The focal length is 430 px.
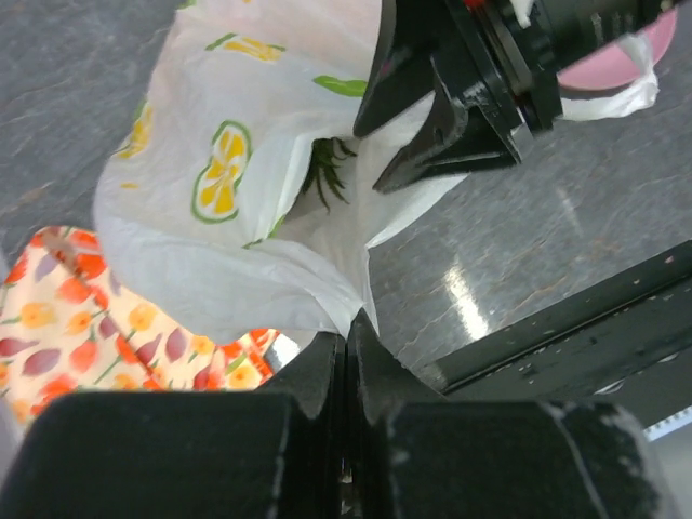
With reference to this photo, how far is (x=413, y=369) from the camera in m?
0.427

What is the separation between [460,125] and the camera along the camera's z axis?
0.504 feet

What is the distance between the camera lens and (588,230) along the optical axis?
0.450 m

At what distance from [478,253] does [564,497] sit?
0.430 metres

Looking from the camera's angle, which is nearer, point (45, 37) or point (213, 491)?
point (213, 491)

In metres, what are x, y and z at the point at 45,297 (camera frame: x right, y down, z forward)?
(-0.282, 0.034, 0.387)

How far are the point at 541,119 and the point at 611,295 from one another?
339mm

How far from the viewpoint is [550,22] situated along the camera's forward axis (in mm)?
149

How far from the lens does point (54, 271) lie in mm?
387

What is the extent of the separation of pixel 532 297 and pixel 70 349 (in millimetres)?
454

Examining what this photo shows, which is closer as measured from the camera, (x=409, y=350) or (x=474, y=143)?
(x=474, y=143)

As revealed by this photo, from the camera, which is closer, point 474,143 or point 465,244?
point 474,143

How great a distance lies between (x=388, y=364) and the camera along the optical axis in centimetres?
9.4

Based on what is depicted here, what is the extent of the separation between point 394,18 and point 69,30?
44.3 centimetres

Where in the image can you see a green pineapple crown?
(324, 174)

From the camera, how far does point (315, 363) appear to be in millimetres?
94

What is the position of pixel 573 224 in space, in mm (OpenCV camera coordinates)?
(236, -39, 450)

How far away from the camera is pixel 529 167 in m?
0.455
